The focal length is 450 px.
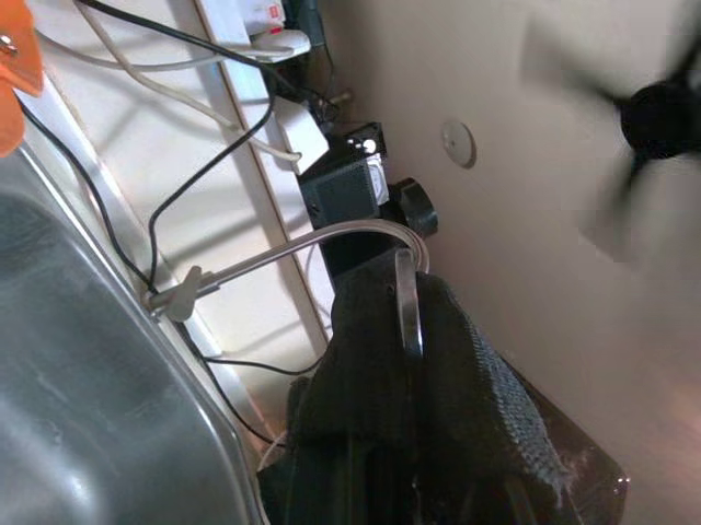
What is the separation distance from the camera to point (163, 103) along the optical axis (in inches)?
19.12

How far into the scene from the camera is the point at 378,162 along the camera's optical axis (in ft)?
2.496

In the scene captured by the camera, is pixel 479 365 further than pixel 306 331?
No

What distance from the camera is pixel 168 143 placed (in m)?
0.509

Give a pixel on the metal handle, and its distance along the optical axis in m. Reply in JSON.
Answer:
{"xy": [409, 301], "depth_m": 0.076}

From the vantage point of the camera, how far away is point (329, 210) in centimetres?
72.3

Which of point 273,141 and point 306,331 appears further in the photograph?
point 306,331

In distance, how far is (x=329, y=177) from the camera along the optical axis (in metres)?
0.700

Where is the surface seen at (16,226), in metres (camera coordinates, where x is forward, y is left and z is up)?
(0.363, 0.278, 0.029)

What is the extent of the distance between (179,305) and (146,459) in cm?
21.9

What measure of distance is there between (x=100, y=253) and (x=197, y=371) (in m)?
0.238

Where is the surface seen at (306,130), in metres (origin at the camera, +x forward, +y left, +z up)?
(0.519, 0.055, 0.155)

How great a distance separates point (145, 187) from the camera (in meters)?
0.523

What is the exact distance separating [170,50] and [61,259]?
239 mm

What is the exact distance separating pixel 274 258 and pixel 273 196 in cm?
8.2

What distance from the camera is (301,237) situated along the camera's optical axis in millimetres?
577

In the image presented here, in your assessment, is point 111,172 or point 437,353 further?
point 111,172

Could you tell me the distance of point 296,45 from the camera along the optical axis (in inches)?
19.40
